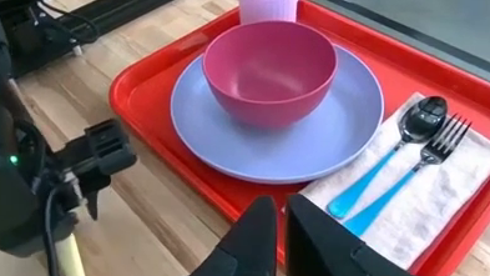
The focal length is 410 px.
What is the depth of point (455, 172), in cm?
43.0
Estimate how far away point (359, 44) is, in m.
0.594
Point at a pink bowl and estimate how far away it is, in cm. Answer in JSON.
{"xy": [271, 58], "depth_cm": 50.4}
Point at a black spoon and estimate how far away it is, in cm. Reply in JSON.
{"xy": [420, 121], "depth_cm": 45.8}
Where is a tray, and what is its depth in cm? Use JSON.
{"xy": [409, 71], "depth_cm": 55.1}
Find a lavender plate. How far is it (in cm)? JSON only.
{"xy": [296, 154], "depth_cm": 45.9}
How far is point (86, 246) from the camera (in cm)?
40.4
